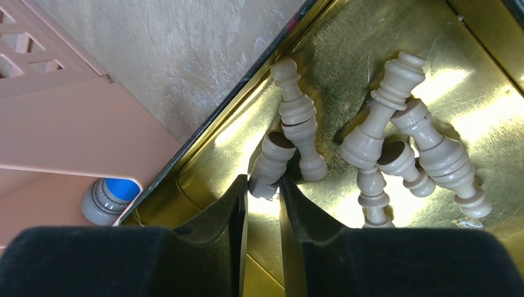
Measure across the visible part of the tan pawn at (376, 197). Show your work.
Physical size ~ 1.4 cm
Opposite edges: (358, 201), (388, 196)
Size in the image = sqrt((388 - 358)**2 + (201 - 196)**2) = 30 px
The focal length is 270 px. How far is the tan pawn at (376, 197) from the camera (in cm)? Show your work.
Depth = focal length * physical size / size in the image = 270 * 1.4 / 30 = 12.6 cm
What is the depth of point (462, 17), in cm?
9.6
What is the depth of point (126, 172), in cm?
13.3
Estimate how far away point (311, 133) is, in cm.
12.0
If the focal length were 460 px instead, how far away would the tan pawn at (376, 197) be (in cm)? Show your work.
Depth = focal length * physical size / size in the image = 460 * 1.4 / 30 = 21.5 cm
